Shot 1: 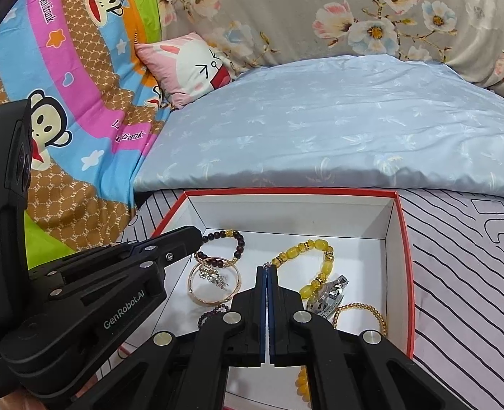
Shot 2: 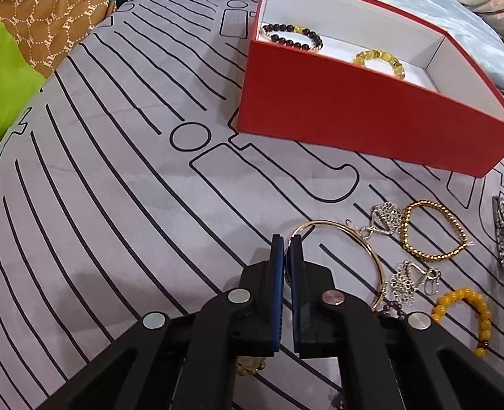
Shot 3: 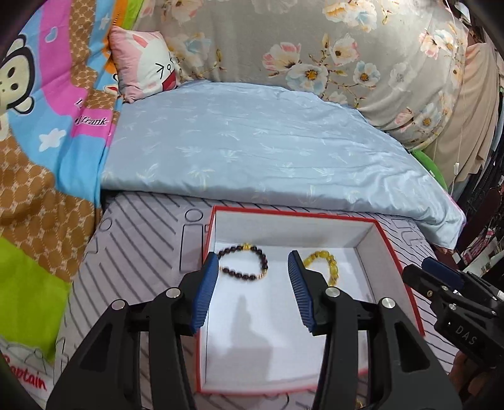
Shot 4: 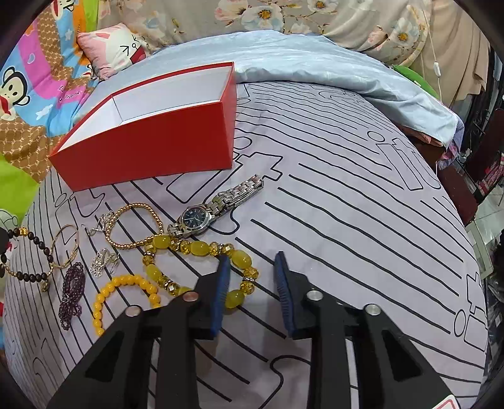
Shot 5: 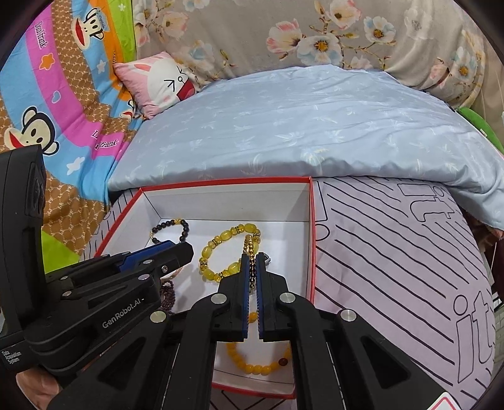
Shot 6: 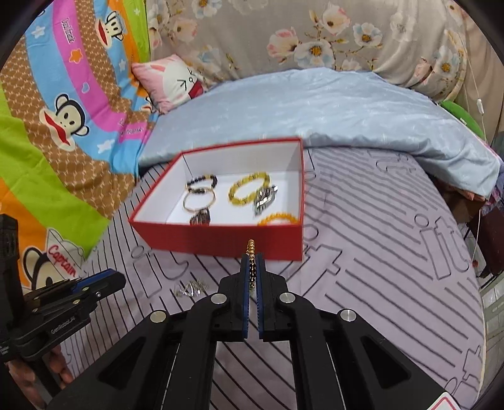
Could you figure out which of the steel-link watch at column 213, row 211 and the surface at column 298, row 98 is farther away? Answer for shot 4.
The surface at column 298, row 98
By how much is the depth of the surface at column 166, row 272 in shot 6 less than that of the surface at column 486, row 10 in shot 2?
39 cm
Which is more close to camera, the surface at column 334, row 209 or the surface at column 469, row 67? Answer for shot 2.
The surface at column 334, row 209
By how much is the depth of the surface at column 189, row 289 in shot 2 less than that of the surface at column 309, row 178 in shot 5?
6 cm
